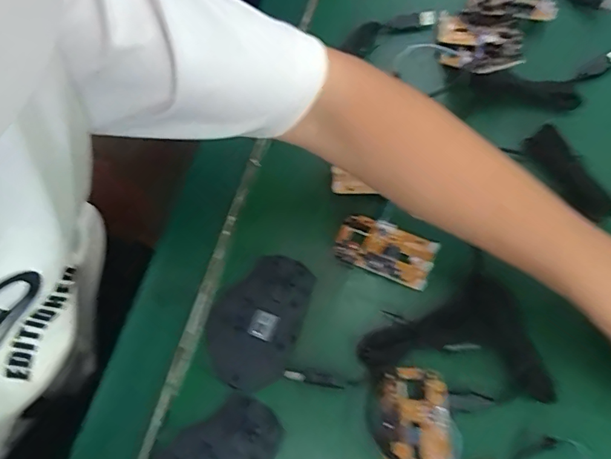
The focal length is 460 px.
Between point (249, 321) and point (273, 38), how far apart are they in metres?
0.215

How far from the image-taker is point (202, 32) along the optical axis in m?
0.258

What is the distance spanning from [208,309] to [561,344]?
0.278m

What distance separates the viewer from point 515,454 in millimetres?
340

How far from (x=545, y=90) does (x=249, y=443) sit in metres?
0.413

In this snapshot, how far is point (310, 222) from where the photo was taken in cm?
41.4

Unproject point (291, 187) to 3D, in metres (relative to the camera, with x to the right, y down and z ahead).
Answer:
(-0.013, -0.039, 0.429)

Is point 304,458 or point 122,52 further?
point 304,458

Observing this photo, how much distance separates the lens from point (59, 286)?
0.303 metres

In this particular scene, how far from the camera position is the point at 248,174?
0.436 metres

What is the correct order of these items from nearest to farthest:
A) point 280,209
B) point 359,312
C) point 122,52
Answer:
point 122,52 < point 359,312 < point 280,209

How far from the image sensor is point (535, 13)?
472mm

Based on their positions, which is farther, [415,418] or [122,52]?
[415,418]

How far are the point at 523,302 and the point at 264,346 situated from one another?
8.25 inches

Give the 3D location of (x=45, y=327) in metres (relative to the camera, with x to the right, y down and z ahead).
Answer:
(-0.174, 0.066, 0.309)

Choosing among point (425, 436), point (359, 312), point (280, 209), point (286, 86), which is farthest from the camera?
point (280, 209)

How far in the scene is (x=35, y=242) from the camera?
277mm

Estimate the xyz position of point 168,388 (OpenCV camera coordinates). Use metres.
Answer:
(-0.109, 0.126, 0.366)

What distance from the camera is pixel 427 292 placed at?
0.378 metres

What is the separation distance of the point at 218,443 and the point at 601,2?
570 mm

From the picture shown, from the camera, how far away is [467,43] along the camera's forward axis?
466 millimetres

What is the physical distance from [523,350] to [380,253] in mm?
133
